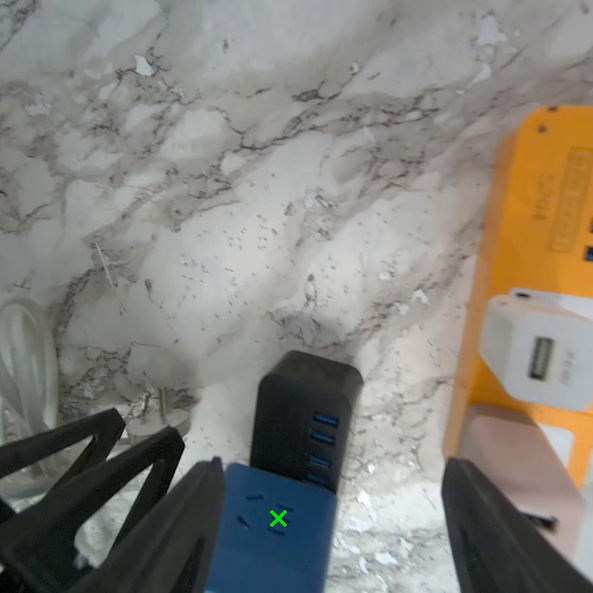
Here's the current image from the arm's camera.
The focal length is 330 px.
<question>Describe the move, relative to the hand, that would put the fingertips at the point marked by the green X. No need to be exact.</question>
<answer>0.02 m left, 0.06 m down and 0.02 m forward</answer>
